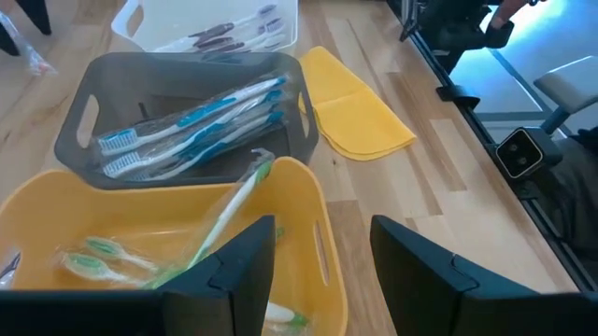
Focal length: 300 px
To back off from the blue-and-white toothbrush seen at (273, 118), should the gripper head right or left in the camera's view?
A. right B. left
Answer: A.
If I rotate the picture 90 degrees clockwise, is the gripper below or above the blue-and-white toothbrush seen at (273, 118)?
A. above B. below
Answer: B.
